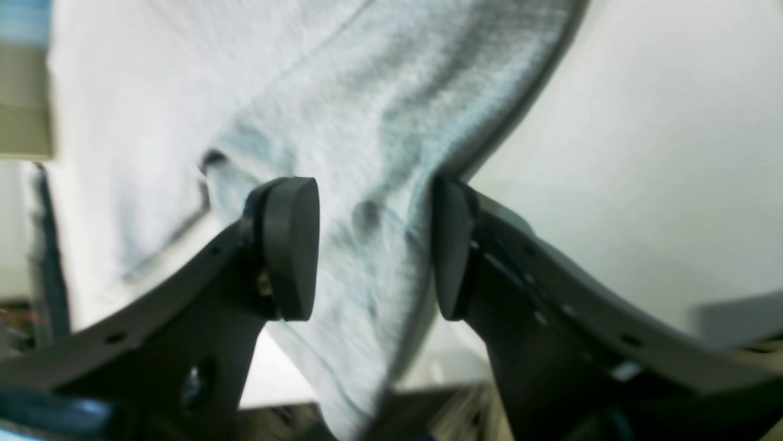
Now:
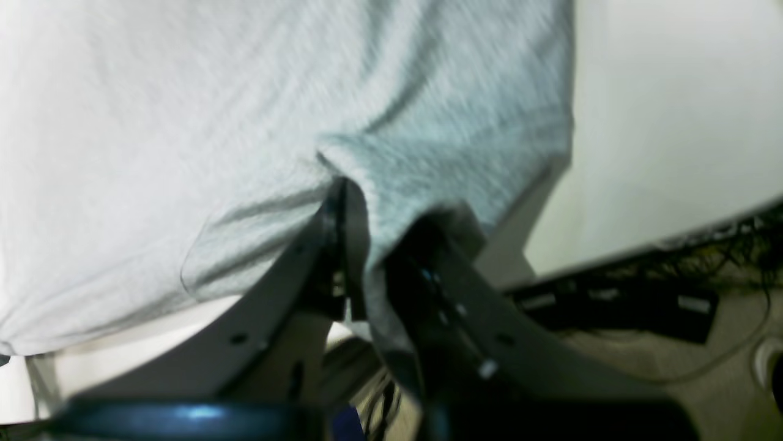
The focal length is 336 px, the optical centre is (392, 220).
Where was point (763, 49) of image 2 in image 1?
out of view
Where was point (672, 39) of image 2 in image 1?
out of view
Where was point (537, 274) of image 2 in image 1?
[729, 295]
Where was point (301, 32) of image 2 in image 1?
out of view
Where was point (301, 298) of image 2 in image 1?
on the gripper
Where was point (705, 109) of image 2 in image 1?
out of view
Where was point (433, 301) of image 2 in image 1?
on the gripper
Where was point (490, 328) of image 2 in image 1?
on the gripper
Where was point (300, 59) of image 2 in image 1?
out of view
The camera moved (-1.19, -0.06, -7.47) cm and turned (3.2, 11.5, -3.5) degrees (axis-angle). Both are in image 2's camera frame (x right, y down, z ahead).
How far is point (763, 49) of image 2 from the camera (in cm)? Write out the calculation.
Match in image 1: out of view, so can't triangulate
Estimated depth ≈ 12.8 cm
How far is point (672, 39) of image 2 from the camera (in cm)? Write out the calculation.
Match in image 1: out of view, so can't triangulate
Estimated depth ≈ 13.9 cm
